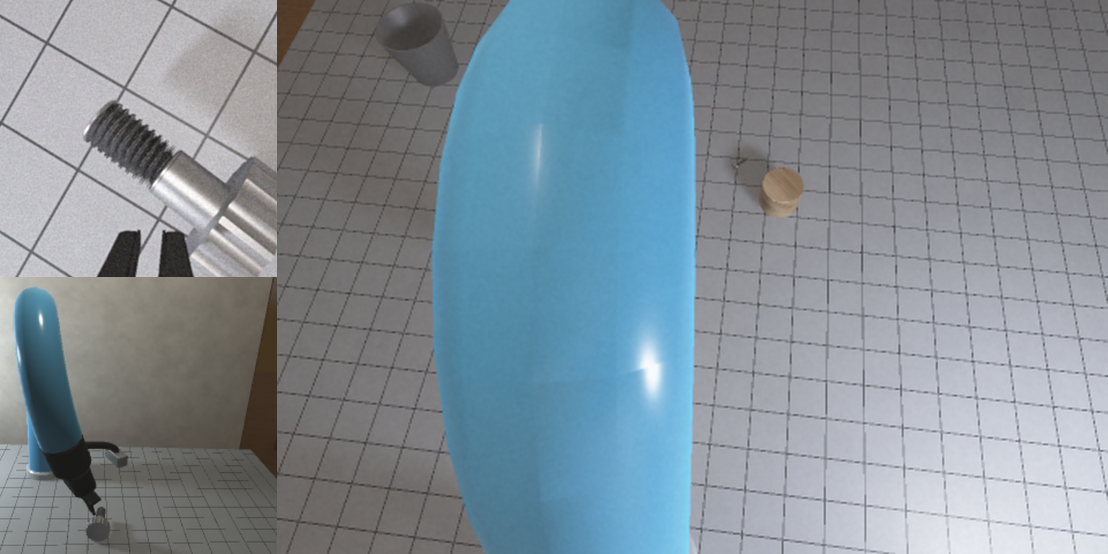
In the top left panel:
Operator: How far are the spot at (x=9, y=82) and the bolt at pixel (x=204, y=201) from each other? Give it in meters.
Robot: ~0.105 m.
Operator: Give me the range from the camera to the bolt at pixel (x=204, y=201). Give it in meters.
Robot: ~0.130 m.
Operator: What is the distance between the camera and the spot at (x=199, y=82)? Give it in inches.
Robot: ~6.3 in.
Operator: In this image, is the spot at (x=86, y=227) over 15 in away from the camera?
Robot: No.
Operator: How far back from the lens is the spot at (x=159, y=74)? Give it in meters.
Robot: ~0.164 m.
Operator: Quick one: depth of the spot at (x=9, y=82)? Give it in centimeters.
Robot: ~17.8 cm.
